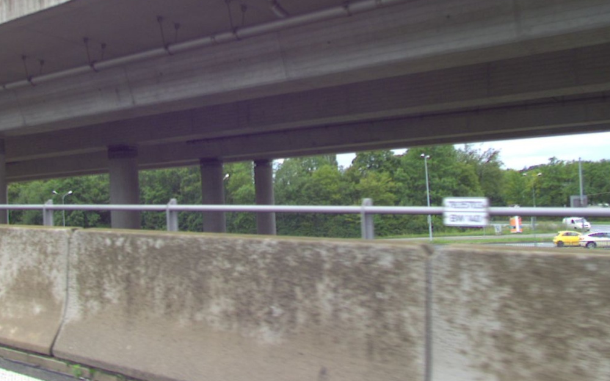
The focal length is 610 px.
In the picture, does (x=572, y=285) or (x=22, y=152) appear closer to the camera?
(x=22, y=152)

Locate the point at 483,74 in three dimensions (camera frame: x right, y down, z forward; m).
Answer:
(4.68, -3.02, 17.11)

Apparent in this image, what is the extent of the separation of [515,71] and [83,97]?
436 inches

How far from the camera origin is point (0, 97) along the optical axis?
15213 millimetres

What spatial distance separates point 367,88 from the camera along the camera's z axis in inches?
732

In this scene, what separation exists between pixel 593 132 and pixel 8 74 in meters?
26.7

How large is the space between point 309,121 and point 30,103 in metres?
8.61

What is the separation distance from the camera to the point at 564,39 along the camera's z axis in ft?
32.9

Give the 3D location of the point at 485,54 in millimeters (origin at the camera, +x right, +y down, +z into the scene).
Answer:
(2955, -2225, 10718)

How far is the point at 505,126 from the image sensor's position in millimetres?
24645

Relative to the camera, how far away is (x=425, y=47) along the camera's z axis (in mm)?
10320

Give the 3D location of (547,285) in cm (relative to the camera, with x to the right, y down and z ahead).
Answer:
(1385, 535, 3812)

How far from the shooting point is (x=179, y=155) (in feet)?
104

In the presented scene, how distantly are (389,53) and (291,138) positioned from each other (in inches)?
717

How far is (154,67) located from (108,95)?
1.60m

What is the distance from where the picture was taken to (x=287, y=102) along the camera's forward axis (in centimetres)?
1989

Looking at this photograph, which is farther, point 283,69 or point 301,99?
point 301,99

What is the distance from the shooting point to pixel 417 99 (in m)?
17.9

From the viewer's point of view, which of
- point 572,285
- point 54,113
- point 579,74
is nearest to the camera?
point 54,113

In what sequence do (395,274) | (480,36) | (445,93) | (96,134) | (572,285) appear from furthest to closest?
(395,274) > (572,285) > (96,134) > (445,93) > (480,36)

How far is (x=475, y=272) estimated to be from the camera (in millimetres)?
42677

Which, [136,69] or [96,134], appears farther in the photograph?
[96,134]

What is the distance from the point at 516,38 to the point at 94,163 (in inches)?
1157
